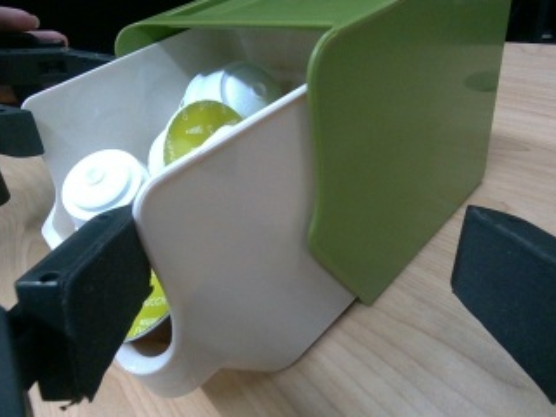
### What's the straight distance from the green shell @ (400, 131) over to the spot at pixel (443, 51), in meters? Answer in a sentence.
The real-world distance between the green shell @ (400, 131) and the spot at pixel (443, 51) is approximately 0.037 meters.

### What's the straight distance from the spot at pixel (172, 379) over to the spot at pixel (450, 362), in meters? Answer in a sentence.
The real-world distance between the spot at pixel (172, 379) and the spot at pixel (450, 362) is approximately 0.112 meters.

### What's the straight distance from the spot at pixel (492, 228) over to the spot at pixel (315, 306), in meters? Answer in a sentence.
The real-world distance between the spot at pixel (492, 228) and the spot at pixel (315, 306) is approximately 0.093 meters.

